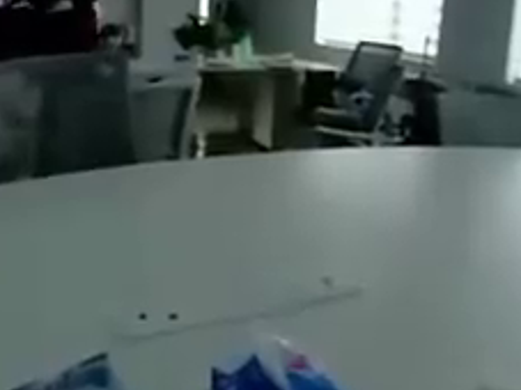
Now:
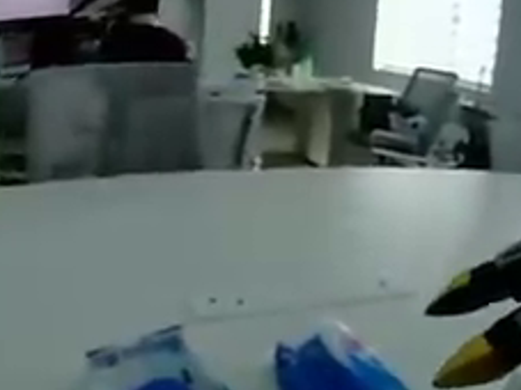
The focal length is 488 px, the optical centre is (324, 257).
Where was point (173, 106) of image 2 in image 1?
[105, 99]
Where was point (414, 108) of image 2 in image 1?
[358, 83]
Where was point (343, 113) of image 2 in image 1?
[285, 91]
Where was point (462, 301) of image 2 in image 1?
moved
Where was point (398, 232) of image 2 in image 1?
[342, 224]
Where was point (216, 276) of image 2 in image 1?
[146, 288]
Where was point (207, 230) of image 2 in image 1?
[137, 234]
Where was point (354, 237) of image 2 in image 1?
[295, 232]
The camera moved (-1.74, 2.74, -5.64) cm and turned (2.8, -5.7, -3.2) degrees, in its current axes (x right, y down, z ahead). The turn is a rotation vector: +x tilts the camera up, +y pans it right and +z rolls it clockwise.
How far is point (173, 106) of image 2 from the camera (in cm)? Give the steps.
In image 1: (105, 99)
Lens distortion: too large to triangulate
Estimated depth ~ 114.3 cm
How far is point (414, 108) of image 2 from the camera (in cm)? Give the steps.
In image 1: (358, 83)
Lens distortion: too large to triangulate
Estimated depth ~ 286.0 cm
